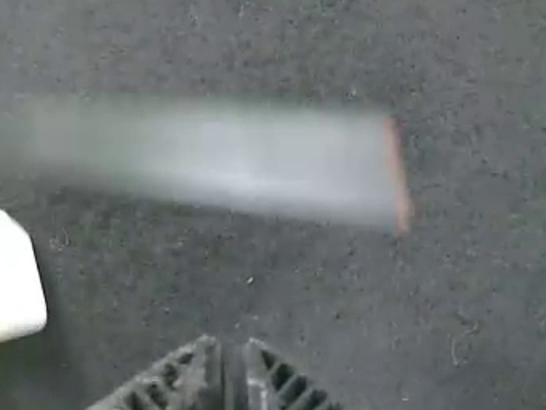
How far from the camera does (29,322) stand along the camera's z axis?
0.627 feet

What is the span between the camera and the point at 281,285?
0.652 feet

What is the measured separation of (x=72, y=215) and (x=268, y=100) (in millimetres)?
66

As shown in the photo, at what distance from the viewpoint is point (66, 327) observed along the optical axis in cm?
19.7

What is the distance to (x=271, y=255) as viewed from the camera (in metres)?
0.20

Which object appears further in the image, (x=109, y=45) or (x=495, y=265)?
(x=109, y=45)

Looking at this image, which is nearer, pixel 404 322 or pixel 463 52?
pixel 404 322

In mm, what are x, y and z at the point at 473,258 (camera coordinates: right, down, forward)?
(55, 15, 200)

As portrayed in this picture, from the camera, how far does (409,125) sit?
0.700ft

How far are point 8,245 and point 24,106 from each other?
46mm

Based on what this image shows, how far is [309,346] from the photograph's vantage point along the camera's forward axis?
19.3 centimetres

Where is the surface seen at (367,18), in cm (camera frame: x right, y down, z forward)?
(2.9, -5.6, 22.5)

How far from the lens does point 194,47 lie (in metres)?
0.22

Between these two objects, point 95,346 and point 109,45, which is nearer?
point 95,346

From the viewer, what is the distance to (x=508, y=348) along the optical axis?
191mm

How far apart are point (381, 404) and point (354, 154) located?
71 millimetres

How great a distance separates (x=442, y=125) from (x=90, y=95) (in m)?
0.10

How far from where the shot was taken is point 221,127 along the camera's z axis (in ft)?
0.71

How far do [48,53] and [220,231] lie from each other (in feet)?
0.25

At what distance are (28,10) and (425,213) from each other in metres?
0.14

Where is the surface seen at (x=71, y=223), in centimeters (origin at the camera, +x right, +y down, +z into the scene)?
(-5.7, 0.5, 20.6)
